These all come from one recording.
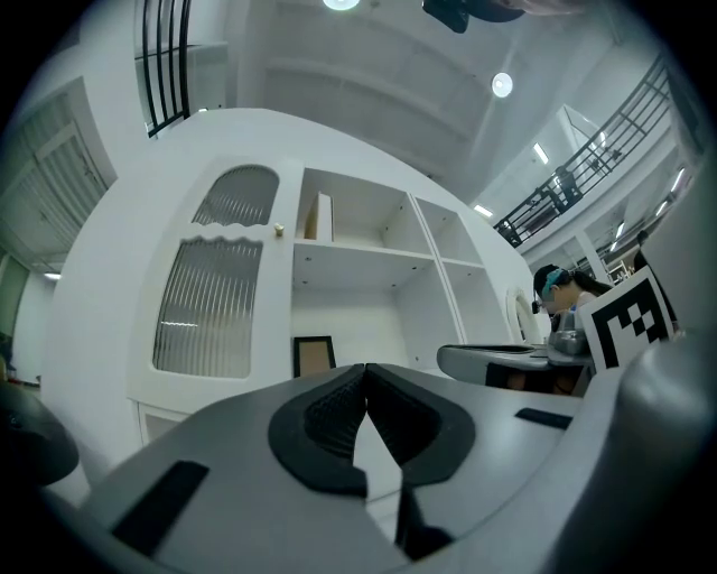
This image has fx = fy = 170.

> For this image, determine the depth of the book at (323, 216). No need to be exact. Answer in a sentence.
The distance between the camera and the book at (323, 216) comes out to 438 mm.
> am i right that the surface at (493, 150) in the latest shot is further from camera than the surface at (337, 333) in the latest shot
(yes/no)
yes
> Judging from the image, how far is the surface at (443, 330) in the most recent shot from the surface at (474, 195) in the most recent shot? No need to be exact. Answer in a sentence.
A straight line from the surface at (443, 330) in the most recent shot to the surface at (474, 195) in the most recent shot would be 5943 mm long.
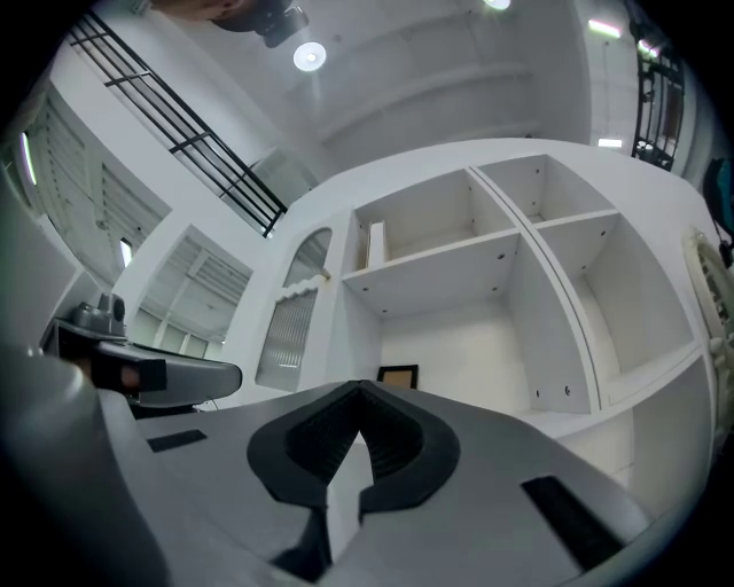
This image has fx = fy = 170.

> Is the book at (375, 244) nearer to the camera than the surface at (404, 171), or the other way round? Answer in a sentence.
Of the book at (375, 244) and the surface at (404, 171), the one nearer the lens is the book at (375, 244).
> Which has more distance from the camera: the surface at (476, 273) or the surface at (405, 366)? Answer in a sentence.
Of the two, the surface at (405, 366) and the surface at (476, 273), the farther is the surface at (405, 366).
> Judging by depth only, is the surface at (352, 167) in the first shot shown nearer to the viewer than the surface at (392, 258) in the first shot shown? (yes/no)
no
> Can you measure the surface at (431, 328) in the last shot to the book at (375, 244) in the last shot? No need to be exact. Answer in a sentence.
The direct distance between the surface at (431, 328) in the last shot and the book at (375, 244) in the last shot works out to 287 mm.
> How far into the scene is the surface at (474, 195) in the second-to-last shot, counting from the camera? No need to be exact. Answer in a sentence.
From where the picture was taken, the surface at (474, 195) in the second-to-last shot is about 4369 mm away.
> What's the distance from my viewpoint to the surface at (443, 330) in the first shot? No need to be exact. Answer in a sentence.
The surface at (443, 330) in the first shot has a depth from the camera of 433 mm.
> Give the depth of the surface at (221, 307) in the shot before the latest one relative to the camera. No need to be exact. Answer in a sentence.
The distance between the lens and the surface at (221, 307) in the shot before the latest one is 235 mm.
